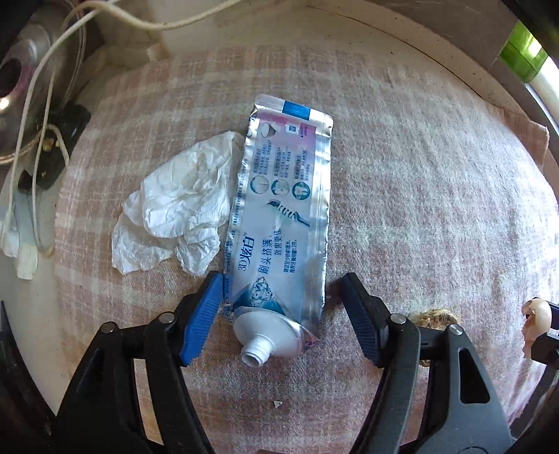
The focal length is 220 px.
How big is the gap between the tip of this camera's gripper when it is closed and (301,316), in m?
0.030

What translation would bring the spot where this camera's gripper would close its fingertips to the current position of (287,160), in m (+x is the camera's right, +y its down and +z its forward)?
(0.004, -0.073, 0.000)

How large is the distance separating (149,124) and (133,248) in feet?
0.358

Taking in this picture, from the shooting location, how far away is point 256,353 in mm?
86

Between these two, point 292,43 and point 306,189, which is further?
point 292,43

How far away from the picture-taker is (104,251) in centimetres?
12.3

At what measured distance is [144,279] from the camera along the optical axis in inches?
4.67

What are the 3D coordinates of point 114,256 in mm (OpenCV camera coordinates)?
(-112, 23, 112)

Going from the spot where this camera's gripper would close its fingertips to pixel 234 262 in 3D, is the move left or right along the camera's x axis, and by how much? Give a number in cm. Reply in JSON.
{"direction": "left", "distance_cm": 2.5}

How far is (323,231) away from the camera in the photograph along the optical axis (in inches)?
4.82

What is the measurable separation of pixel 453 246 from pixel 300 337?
12.5 centimetres

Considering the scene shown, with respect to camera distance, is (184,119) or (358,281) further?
(184,119)

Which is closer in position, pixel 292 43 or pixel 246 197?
pixel 246 197

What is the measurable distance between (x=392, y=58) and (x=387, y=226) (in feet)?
0.775

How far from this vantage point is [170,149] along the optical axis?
0.143 meters

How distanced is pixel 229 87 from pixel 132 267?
0.162m

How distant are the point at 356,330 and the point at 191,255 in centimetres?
9.8

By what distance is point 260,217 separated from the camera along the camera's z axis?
0.123m

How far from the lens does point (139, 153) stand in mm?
143

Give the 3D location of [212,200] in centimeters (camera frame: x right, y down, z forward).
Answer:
(-4.0, -1.3, 12.3)

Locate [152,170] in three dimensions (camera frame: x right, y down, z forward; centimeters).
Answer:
(-9.7, -3.9, 13.9)

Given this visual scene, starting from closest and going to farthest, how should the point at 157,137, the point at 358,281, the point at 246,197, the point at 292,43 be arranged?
1. the point at 358,281
2. the point at 246,197
3. the point at 157,137
4. the point at 292,43

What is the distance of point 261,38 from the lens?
0.181 metres

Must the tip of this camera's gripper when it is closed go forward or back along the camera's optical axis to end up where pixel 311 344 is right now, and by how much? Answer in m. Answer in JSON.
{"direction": "back", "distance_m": 0.024}

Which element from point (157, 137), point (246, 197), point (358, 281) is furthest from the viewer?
point (157, 137)

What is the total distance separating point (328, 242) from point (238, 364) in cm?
9.1

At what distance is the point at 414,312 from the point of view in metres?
0.110
